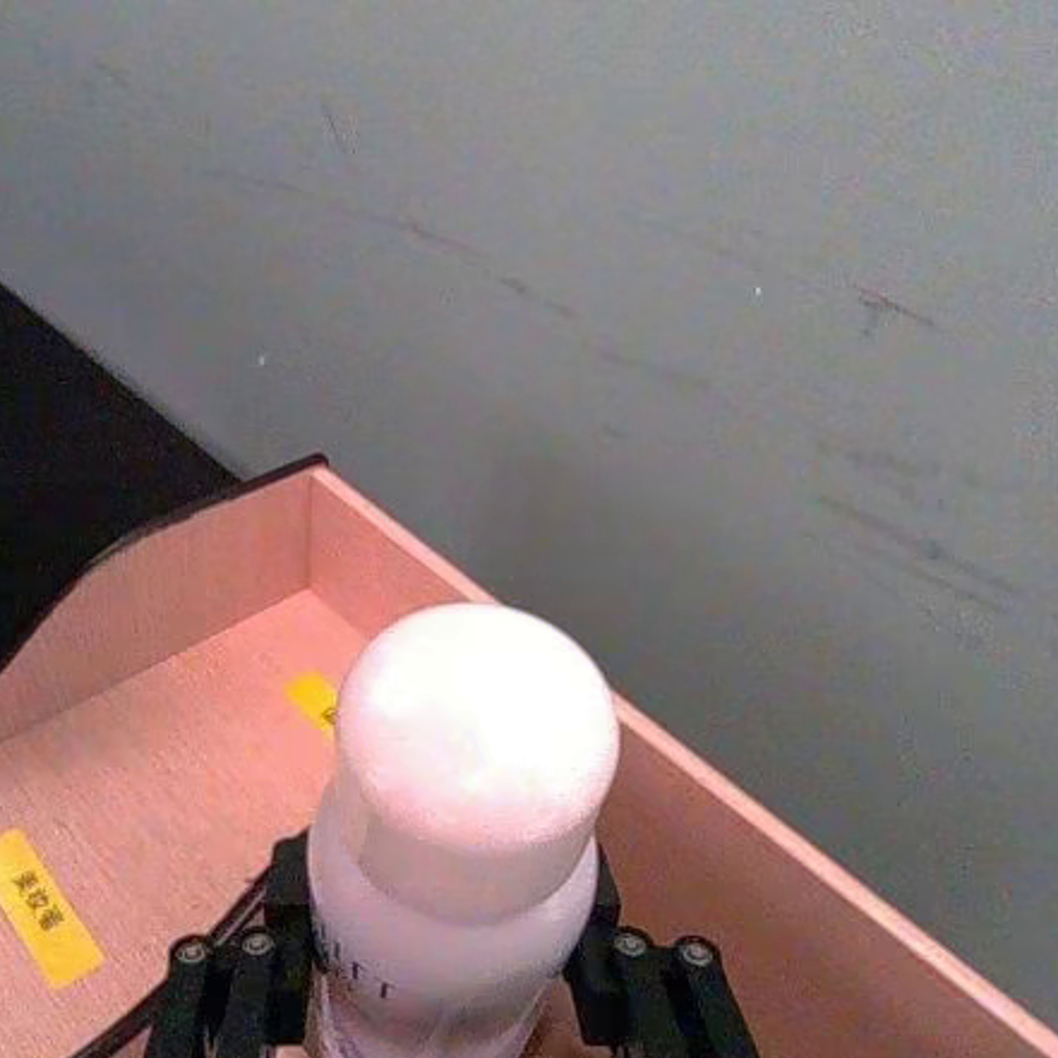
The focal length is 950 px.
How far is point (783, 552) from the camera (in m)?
0.30
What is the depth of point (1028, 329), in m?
0.22
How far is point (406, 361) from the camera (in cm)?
39.7
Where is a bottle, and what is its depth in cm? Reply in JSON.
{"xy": [476, 720], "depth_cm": 11.2}
